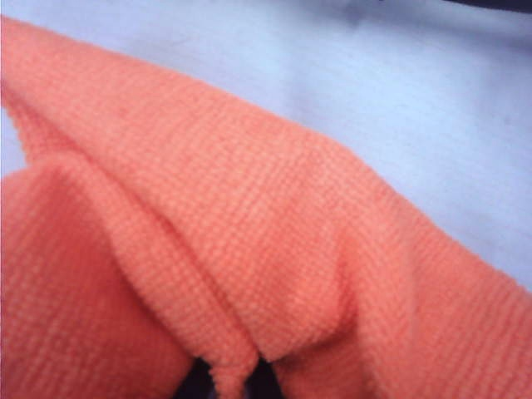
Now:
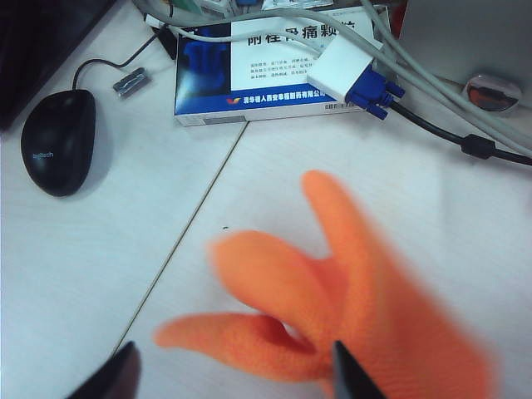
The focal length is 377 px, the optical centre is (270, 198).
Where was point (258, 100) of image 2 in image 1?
out of view
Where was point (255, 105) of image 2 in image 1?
out of view
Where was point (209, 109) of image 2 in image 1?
out of view
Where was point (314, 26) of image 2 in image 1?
out of view
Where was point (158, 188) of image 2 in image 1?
out of view
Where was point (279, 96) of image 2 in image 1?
out of view
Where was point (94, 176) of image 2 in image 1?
out of view
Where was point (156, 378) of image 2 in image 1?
out of view
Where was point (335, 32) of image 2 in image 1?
out of view
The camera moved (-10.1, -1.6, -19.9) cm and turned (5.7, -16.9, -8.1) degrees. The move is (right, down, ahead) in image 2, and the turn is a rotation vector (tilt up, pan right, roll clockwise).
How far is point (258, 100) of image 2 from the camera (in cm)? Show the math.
In image 1: out of view, so can't triangulate
Depth by eye ≈ 34.2 cm
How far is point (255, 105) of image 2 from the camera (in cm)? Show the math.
In image 1: out of view, so can't triangulate
Depth by eye ≈ 34.1 cm
